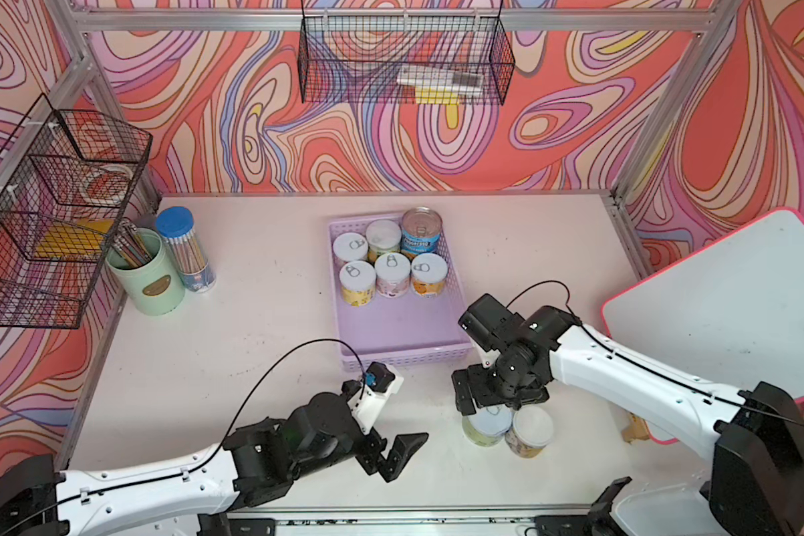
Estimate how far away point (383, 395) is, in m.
0.660
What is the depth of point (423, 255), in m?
1.028
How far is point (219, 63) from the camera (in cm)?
99.8
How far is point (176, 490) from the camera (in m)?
0.524
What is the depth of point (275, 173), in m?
1.215
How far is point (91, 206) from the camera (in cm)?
84.4
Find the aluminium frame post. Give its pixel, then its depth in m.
(718, 33), 0.916 m
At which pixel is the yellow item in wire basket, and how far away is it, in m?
(80, 238), 0.725 m
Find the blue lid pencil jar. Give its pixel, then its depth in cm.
(176, 226), 90.1 cm
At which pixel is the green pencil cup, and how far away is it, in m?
(138, 260), 0.937 m
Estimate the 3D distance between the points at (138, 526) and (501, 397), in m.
0.497
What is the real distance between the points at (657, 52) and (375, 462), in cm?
94.2
